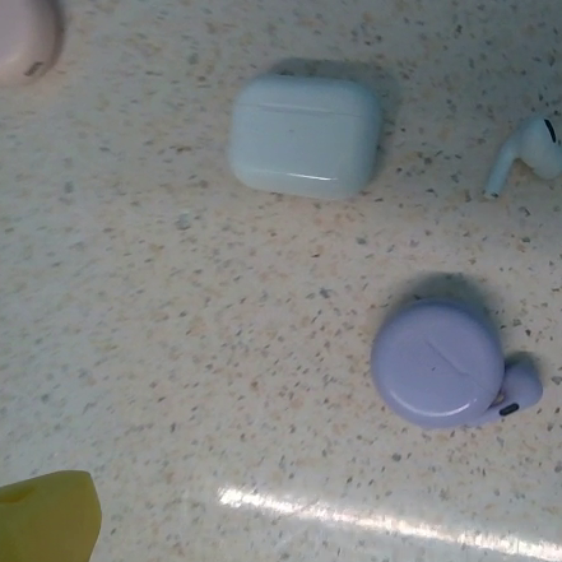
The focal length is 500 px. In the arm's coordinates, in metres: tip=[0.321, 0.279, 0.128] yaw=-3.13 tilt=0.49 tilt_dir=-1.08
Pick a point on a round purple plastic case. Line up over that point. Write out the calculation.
Round purple plastic case: pixel (440, 363)
Spot straight below the gripper: (405, 398)
Error right in the picture ≈ 0.013 m
Error up in the picture ≈ 0.014 m
Picture right, in the arm's axes = (cos(yaw), sin(yaw)) = (cos(-3.13), sin(-3.13)) = (-1.000, -0.012)
Picture up, in the arm's axes = (-sin(yaw), cos(yaw)) = (0.012, -1.000)
Move = error right × picture right + error up × picture up = 0.013 × (-1.000, -0.012) + 0.014 × (0.012, -1.000) = (-0.013, -0.014) m
Target = tip + move = (0.321, 0.279) + (-0.013, -0.014) = (0.308, 0.265) m
Distance to move = √((-0.013)² + (-0.014)²) = 0.019 m
Lined up to begin with (within 0.02 m)? 0.019 < 0.02, so yes
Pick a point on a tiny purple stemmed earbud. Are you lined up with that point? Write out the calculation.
Tiny purple stemmed earbud: pixel (520, 386)
Spot straight below the gripper: (405, 398)
Error right in the picture ≈ 0.041 m
Error up in the picture ≈ 0.005 m
Picture right, in the arm's axes = (cos(yaw), sin(yaw)) = (cos(-3.13), sin(-3.13)) = (-1.000, -0.012)
Picture up, in the arm's axes = (-sin(yaw), cos(yaw)) = (0.012, -1.000)
Move = error right × picture right + error up × picture up = 0.041 × (-1.000, -0.012) + 0.005 × (0.012, -1.000) = (-0.041, -0.005) m
Target = tip + move = (0.321, 0.279) + (-0.041, -0.005) = (0.280, 0.274) m
Distance to move = √((-0.041)² + (-0.005)²) = 0.041 m
Lined up (within 0.02 m)? 0.041 ≥ 0.02, so no
